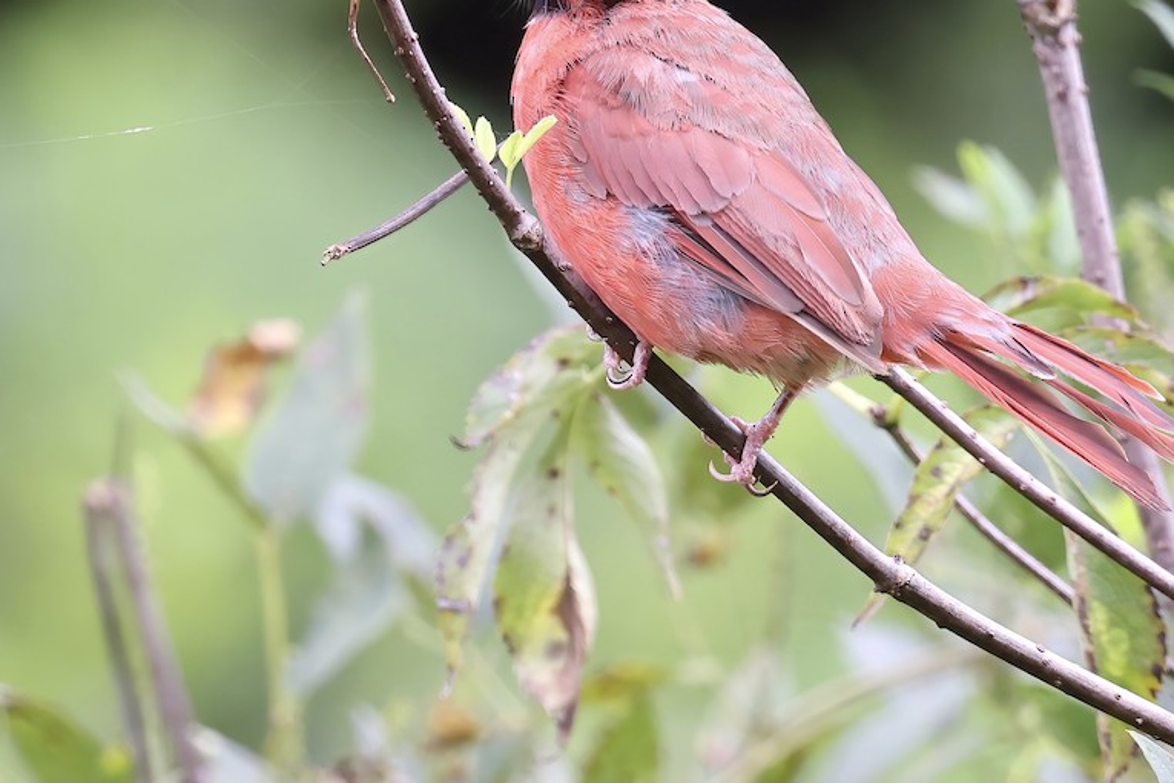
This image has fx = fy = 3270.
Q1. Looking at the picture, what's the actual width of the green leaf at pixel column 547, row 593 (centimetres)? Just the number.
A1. 2.2

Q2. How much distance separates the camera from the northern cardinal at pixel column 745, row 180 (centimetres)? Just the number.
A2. 78.6

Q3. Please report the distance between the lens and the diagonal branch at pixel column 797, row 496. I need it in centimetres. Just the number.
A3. 63.8

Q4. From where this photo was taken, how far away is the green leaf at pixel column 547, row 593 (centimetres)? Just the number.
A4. 73.0

